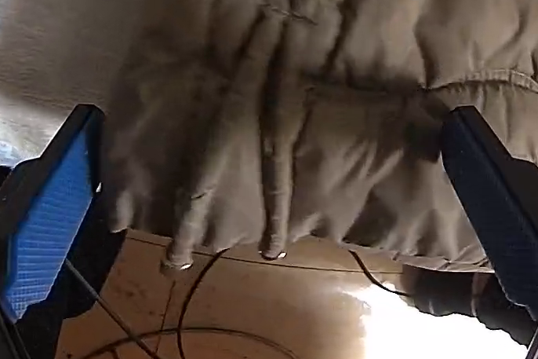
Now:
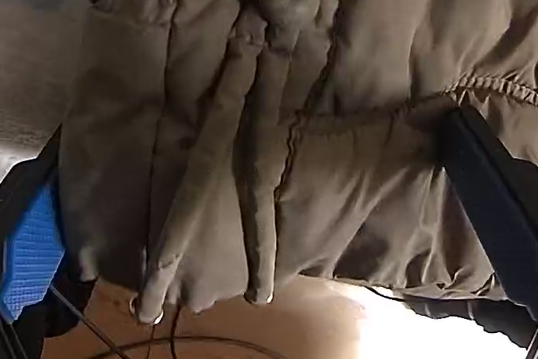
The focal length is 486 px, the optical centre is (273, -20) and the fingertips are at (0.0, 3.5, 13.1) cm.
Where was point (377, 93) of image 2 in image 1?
[385, 64]
